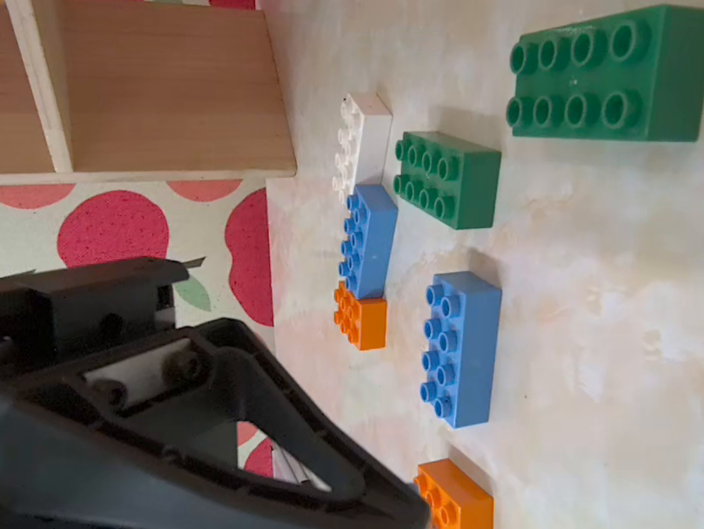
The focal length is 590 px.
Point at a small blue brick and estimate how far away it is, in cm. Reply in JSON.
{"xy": [462, 327], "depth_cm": 26.0}
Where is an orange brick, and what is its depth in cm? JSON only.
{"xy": [462, 509], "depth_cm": 28.1}
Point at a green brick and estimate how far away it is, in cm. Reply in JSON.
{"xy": [613, 77], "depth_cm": 16.6}
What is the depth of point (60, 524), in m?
0.126
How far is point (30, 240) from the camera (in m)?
0.725
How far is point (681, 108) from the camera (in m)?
0.159
